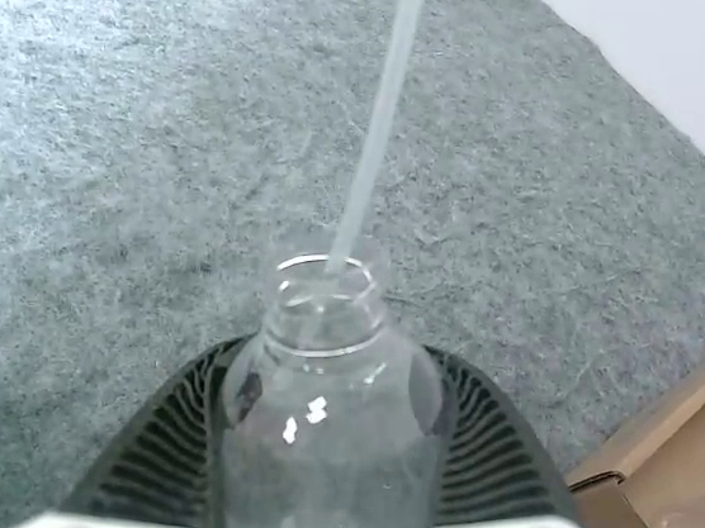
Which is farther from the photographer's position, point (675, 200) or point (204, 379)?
point (675, 200)

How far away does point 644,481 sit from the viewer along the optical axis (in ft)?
0.849

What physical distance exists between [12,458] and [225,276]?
0.331ft

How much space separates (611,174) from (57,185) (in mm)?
320

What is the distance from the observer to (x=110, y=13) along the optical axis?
0.328 meters

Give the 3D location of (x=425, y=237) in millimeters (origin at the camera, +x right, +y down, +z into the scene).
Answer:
(38, -14, 295)

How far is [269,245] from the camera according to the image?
0.266m

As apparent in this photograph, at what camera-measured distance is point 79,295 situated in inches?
9.04

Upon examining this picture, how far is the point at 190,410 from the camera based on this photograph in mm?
103

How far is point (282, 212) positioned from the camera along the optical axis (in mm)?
278

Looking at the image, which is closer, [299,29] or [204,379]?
[204,379]

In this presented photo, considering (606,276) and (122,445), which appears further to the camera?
(606,276)

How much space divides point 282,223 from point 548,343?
142mm

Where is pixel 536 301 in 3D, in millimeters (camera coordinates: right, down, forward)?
(94, 19, 291)

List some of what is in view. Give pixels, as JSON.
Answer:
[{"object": "bottle", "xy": [325, 332]}]

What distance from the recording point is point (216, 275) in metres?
0.251

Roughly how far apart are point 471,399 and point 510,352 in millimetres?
168

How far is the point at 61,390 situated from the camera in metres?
0.208
